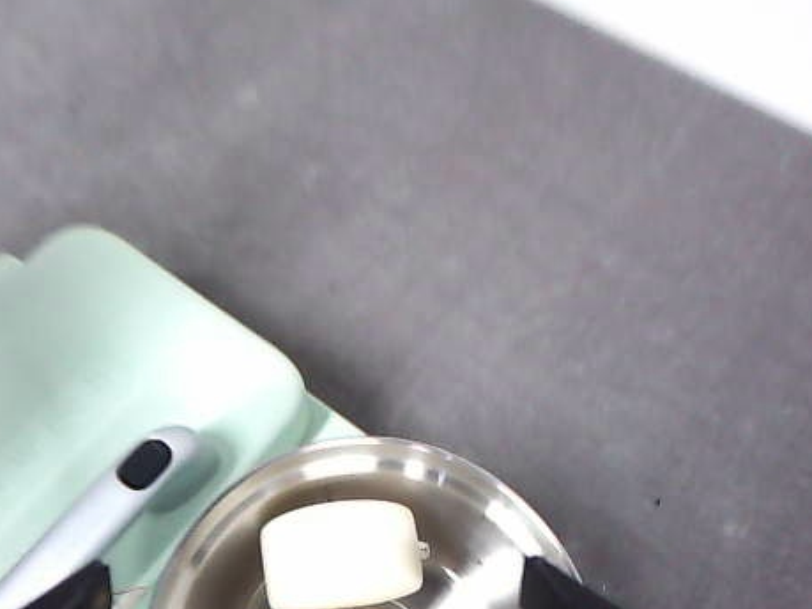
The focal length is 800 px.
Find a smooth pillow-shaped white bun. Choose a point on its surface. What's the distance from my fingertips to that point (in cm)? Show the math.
Where the fingertips would meet: at (319, 585), depth ≈ 12.3 cm
Smooth pillow-shaped white bun: at (344, 553), depth ≈ 29.8 cm
Forward = object depth - fingertip depth = 29.8 - 12.3 = 17.5 cm
Right of the fingertips ≈ 1.1 cm
Down from the fingertips ≈ 3.0 cm
Straight-line distance = √(forward² + right² + down²) = √(17.5² + 1.1² + 3.0²) = 17.8 cm
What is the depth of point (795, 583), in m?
0.42
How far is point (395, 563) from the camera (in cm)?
30.1
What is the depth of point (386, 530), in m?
0.30
